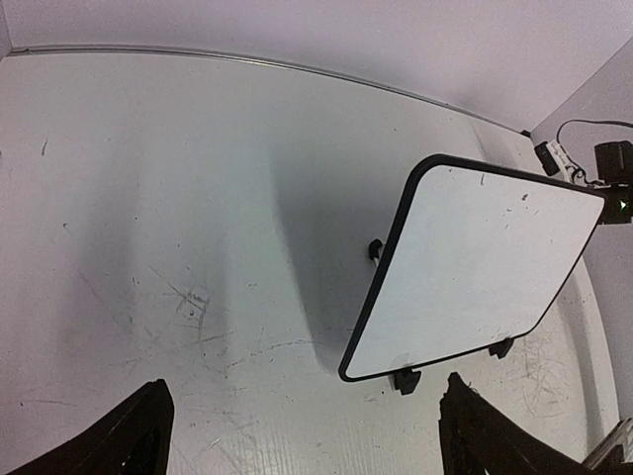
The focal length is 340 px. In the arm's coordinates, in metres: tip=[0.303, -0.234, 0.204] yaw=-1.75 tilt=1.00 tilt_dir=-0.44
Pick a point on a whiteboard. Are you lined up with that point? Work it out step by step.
Whiteboard: pixel (487, 241)
Spot straight below the gripper: (221, 398)
Error right in the image ~ 0.165 m
Error up in the image ~ 0.106 m
Image right, in the arm's axes = (cos(yaw), sin(yaw)) = (cos(-1.75), sin(-1.75)) = (-0.178, -0.984)
Image up, in the arm's axes = (-sin(yaw), cos(yaw)) = (0.984, -0.178)
Move = error right * image right + error up * image up = 0.165 * (-0.178, -0.984) + 0.106 * (0.984, -0.178) = (0.075, -0.181) m
New position = tip + move = (0.303, -0.234) + (0.075, -0.181) = (0.378, -0.415) m
Distance to move = sqrt(0.075**2 + (-0.181)**2) = 0.196 m
Lined up (within 0.02 m)? 0.196 >= 0.02, so no
